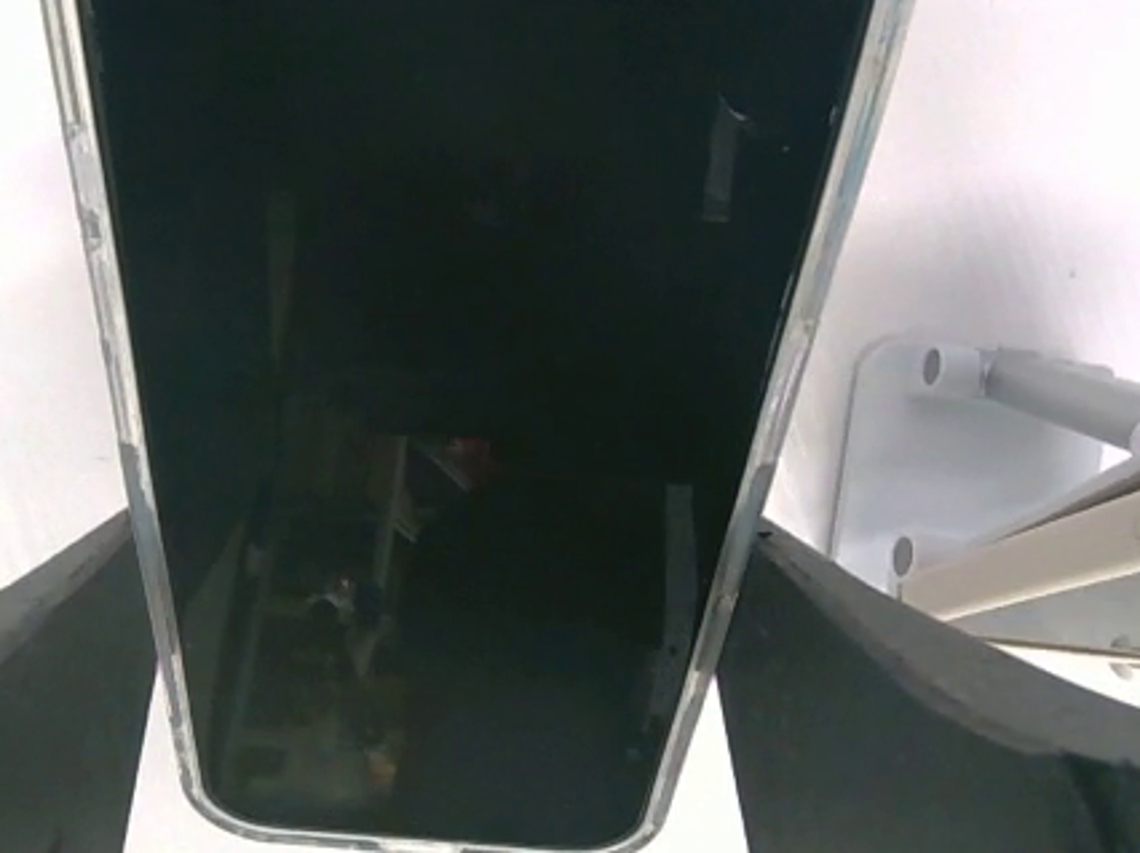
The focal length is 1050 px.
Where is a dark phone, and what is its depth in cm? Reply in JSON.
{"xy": [466, 113], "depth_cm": 9.6}
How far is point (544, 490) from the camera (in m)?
0.119
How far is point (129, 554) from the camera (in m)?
0.129
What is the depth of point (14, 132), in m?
0.265
